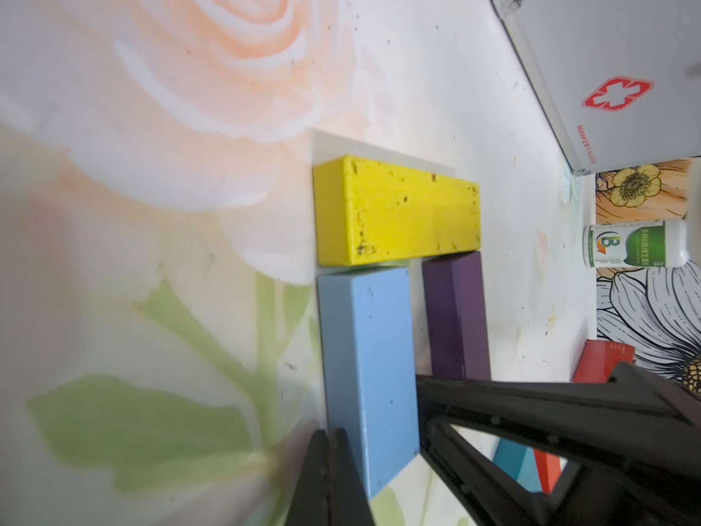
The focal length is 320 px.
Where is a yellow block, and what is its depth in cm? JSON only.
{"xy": [392, 213], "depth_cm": 10.2}
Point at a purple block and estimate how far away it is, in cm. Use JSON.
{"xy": [453, 277], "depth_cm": 13.2}
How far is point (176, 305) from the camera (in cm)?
7.1
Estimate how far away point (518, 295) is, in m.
0.229
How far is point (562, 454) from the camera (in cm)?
9.7
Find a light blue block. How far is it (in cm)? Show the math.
Position in the image: (366, 317)
Opposite edges: (362, 270), (379, 492)
Span in the image = sqrt((379 - 362)**2 + (492 - 270)**2) = 223 px
Physical span ~ 6.2 cm
Distance = focal length * physical span / span in the image = 320 * 6.2 / 223 = 8.9 cm
